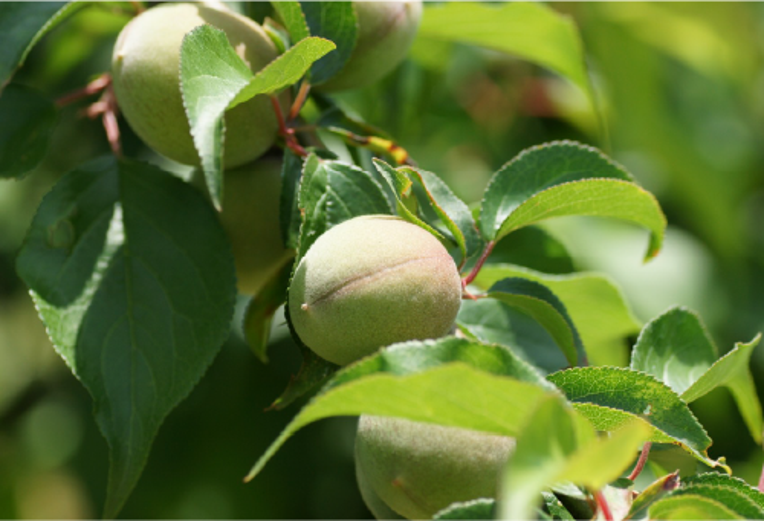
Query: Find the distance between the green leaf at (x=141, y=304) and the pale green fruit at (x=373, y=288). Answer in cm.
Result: 6.5 cm
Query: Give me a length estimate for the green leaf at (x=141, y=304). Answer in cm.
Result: 7.8 cm
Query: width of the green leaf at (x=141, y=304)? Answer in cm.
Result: 4.4 cm
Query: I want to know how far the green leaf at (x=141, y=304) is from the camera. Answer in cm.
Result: 28.2 cm
